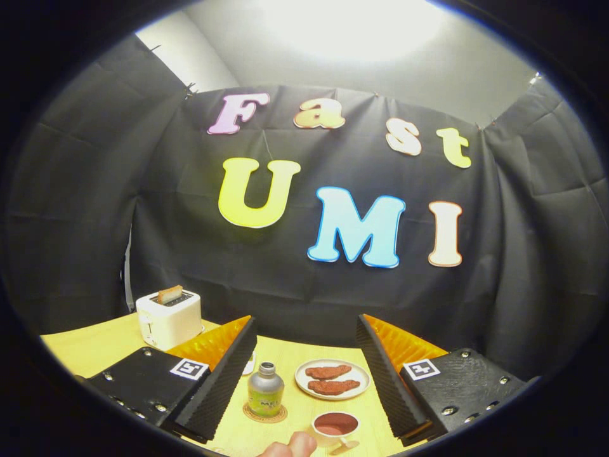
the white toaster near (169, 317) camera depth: 398 millimeters.
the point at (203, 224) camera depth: 765 millimeters.
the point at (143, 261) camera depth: 767 millimeters.
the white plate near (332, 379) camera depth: 409 millimeters.
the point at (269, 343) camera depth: 630 millimeters.
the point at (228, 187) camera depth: 776 millimeters.
